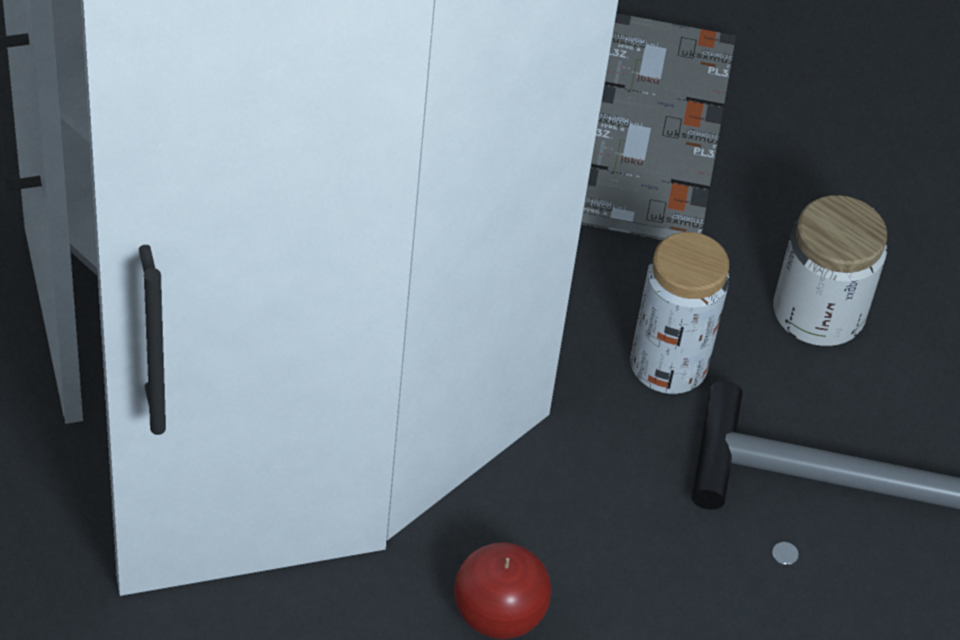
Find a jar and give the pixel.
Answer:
[680, 312]

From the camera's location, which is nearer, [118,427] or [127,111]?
[127,111]

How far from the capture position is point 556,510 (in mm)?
2056

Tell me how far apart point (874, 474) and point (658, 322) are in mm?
211

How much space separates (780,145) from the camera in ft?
7.595

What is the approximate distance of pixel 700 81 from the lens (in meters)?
2.333

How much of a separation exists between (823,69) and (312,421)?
740 millimetres

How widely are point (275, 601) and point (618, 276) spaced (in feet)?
1.422

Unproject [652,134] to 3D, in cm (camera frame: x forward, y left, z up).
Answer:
(228.9, -15.2, 16.3)

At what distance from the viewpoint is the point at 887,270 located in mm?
2235

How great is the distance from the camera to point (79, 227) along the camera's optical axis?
7.160 feet

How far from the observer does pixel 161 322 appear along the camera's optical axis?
1669 mm

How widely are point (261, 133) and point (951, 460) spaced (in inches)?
30.14

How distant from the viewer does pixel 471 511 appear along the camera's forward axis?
205.0 cm

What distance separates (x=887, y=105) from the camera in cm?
235.5

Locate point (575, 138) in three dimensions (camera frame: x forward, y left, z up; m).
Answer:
(1.825, -0.067, 0.127)

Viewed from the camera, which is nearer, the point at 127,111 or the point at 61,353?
the point at 127,111

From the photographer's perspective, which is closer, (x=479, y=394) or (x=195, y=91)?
(x=195, y=91)

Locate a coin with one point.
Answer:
[785, 553]
